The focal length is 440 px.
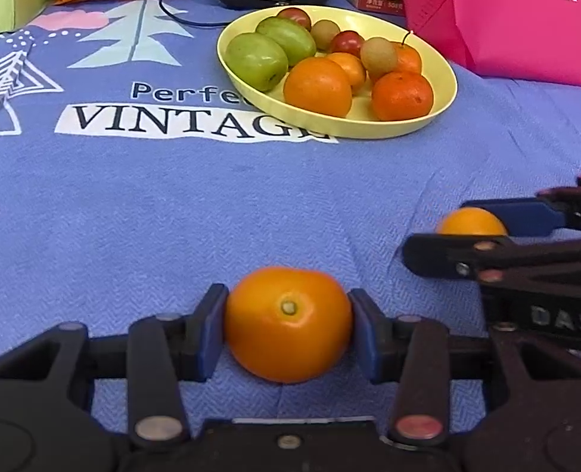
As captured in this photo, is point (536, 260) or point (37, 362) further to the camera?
point (536, 260)

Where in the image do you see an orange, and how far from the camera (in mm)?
(289, 325), 126 mm

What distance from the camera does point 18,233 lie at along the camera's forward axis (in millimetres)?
176

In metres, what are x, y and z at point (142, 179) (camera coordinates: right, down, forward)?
(-0.075, -0.027, 0.214)

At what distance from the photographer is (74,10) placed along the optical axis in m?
0.361

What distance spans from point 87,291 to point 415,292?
136 millimetres

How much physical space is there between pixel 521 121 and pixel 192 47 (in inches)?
10.81

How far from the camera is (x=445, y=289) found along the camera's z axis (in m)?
0.191

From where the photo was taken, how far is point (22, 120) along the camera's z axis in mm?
231

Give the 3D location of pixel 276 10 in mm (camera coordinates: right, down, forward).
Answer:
(-12, -197, 355)

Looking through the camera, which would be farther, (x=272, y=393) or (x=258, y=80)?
(x=258, y=80)

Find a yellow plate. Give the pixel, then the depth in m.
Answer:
(390,132), 0.266 m

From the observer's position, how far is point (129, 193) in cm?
20.6

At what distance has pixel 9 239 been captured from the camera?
17.3 cm

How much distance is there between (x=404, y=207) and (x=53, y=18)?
0.363 m

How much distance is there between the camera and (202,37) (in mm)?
344

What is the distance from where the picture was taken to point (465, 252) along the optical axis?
0.530 ft

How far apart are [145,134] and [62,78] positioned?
0.104 meters

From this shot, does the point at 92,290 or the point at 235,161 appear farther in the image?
the point at 235,161
